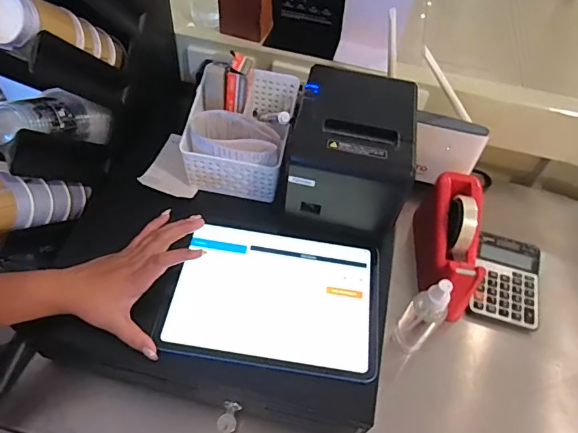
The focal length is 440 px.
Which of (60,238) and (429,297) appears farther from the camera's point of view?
(60,238)

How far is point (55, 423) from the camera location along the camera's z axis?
0.543 m

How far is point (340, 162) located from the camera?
0.499m

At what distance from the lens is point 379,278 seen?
54.2 centimetres

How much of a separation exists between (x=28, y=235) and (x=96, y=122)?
177 mm

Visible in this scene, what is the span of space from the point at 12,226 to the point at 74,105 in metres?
0.180

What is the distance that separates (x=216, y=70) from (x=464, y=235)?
41.0cm

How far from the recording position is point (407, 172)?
489 mm

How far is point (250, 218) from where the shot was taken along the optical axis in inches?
23.86

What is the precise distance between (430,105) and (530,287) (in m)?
0.328

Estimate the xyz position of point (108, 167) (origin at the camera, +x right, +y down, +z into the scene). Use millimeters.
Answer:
(-273, -74, 671)

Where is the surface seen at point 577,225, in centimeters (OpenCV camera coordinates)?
(56.7, 1.7, 87.0)

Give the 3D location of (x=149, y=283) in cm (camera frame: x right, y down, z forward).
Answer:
(-15.5, 7.4, 49.2)

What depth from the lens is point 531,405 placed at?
1135 mm

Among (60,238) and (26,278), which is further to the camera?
(60,238)

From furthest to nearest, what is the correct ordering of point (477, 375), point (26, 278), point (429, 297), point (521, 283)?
point (477, 375)
point (521, 283)
point (429, 297)
point (26, 278)

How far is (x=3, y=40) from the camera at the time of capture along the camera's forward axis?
0.475 meters

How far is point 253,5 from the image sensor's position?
0.708 m

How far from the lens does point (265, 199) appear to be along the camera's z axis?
0.602 metres

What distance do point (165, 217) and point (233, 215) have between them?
0.100 m

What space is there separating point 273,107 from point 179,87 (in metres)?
0.273

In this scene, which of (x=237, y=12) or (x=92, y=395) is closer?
(x=92, y=395)

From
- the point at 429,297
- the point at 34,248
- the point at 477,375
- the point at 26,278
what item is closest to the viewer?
the point at 26,278
